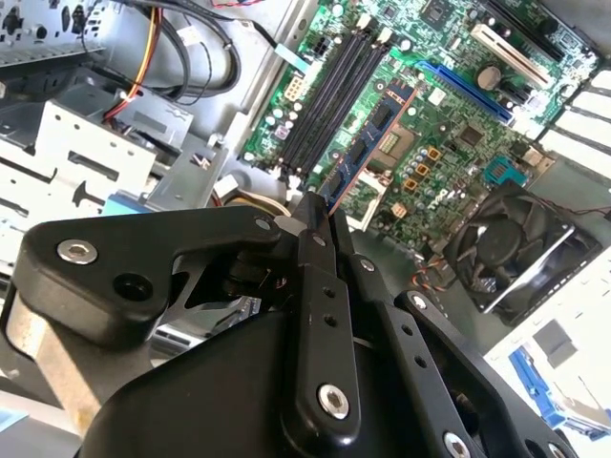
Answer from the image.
1. If I'm looking through this camera, how far away is the spot at pixel <562, 297>? Tell me briefly.
The depth is 27 cm.
2. What's the z-distance of the spot at pixel <500, 268> from the camera? Tell me briefly.
Estimated at 30 cm.
3. farther from camera: the spot at pixel <58, 435> or the spot at pixel <94, 231>? Tell me briefly.
Looks like the spot at pixel <58, 435>.
4. Compute the depth of the spot at pixel <589, 24> in camera coordinates. Tell me briefly.
30 cm from the camera.
